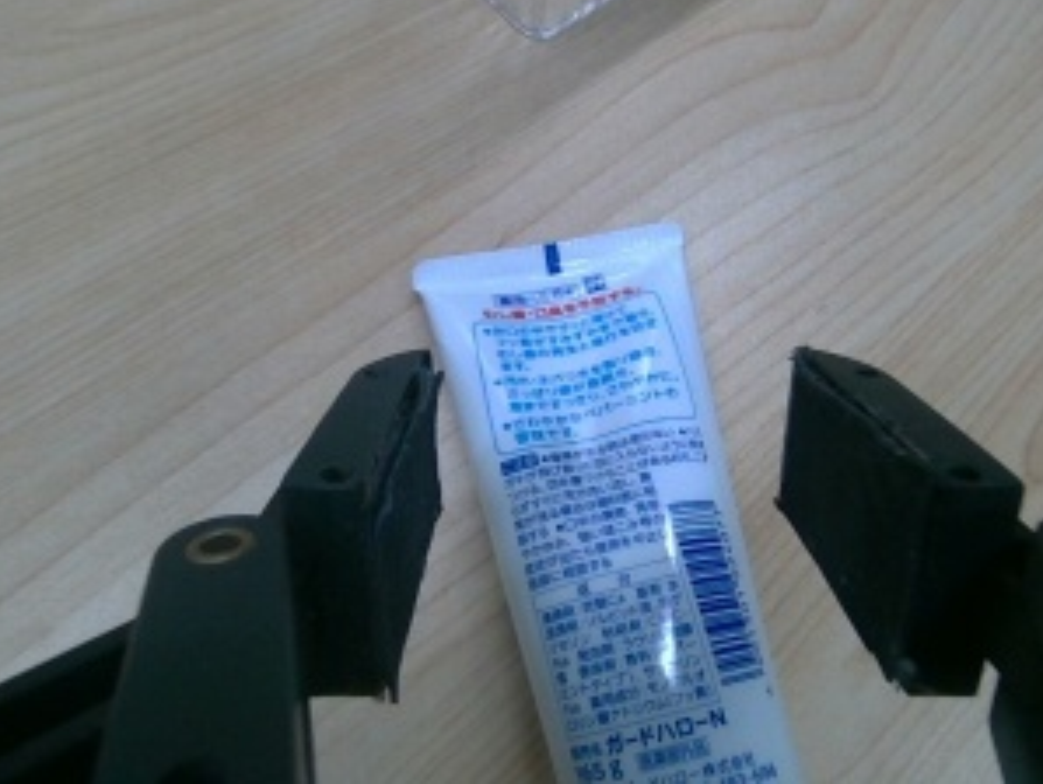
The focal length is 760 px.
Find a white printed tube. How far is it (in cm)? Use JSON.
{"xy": [565, 320], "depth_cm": 16.8}
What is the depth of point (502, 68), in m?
0.195
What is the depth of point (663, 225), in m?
0.179
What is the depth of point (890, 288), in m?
0.184
